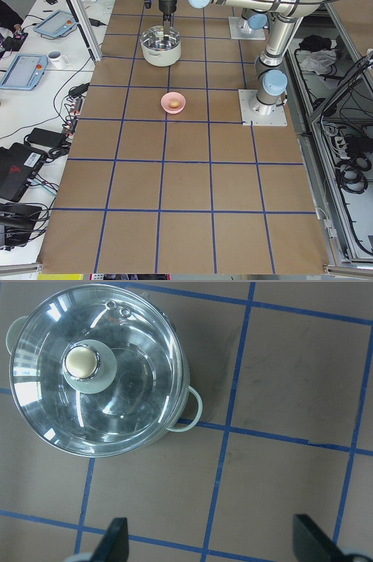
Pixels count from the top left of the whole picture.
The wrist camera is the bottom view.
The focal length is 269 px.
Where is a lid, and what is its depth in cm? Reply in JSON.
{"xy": [134, 404], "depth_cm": 45.2}
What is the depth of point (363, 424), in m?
0.50
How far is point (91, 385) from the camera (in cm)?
33.7
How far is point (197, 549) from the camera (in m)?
0.51
